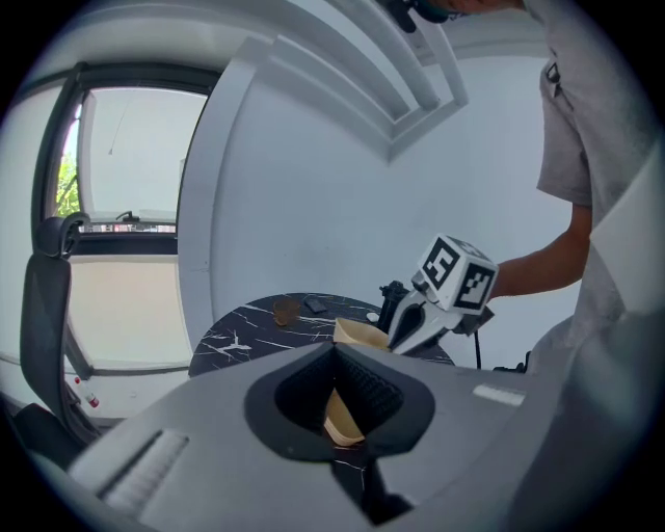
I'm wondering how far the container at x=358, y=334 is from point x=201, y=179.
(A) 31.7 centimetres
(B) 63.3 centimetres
B
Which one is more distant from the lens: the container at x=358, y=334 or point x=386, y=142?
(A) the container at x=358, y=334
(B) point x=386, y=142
B
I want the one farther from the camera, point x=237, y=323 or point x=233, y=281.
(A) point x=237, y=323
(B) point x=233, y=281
B
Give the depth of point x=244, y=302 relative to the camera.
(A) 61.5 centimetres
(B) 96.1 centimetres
A
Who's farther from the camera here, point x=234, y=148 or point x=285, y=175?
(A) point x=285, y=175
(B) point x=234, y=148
A
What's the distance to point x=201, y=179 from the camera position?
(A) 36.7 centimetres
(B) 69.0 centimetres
A
